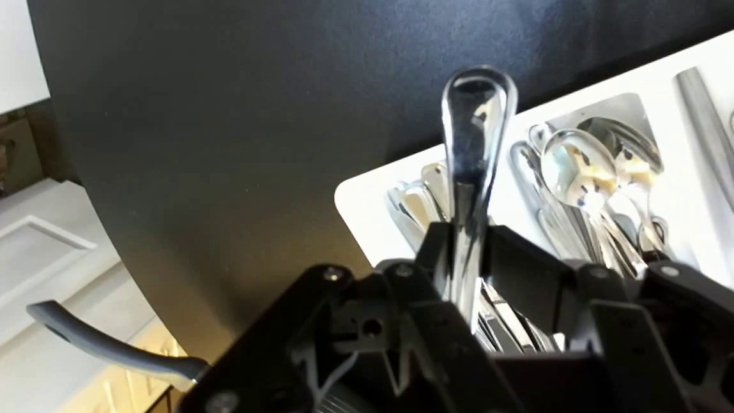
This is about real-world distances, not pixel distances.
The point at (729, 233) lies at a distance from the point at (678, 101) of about 8 cm.
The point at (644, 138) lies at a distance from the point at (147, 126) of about 38 cm.
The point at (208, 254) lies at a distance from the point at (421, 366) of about 42 cm.
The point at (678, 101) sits 22 cm from the camera.
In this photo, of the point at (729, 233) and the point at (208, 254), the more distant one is the point at (208, 254).
